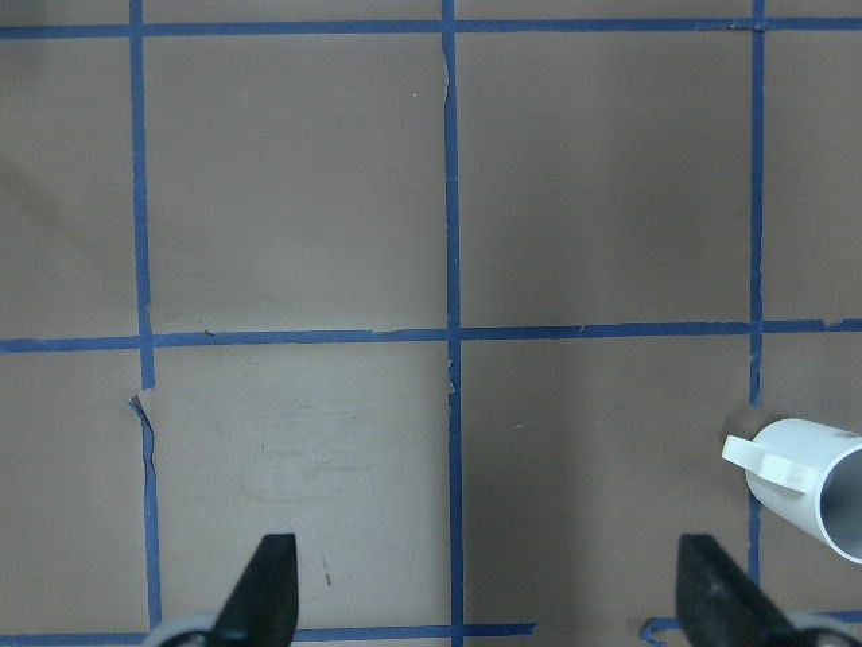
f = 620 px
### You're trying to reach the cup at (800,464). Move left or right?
right

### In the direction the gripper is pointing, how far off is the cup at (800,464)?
25.2 centimetres

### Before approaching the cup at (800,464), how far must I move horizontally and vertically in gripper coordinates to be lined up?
right by 23.3 centimetres / down by 6.3 centimetres

